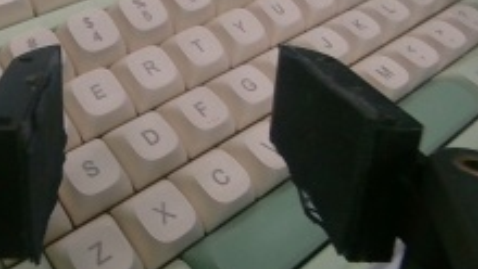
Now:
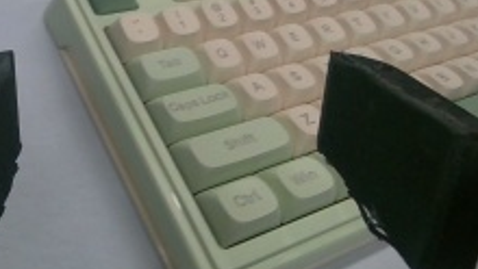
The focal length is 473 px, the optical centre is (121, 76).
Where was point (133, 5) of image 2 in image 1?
out of view
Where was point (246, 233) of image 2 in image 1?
out of view
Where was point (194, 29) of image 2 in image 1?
out of view
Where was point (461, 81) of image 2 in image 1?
hidden
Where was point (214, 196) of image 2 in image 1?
out of view
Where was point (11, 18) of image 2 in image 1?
out of view
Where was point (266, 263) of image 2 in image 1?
out of view
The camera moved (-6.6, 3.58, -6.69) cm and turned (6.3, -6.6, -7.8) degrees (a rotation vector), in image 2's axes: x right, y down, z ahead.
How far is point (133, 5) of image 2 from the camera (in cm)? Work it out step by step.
Same point in image 1: out of view, so can't triangulate
Depth ≈ 20.0 cm
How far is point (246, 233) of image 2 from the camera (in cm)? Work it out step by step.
Same point in image 1: out of view, so can't triangulate
Depth ≈ 14.1 cm
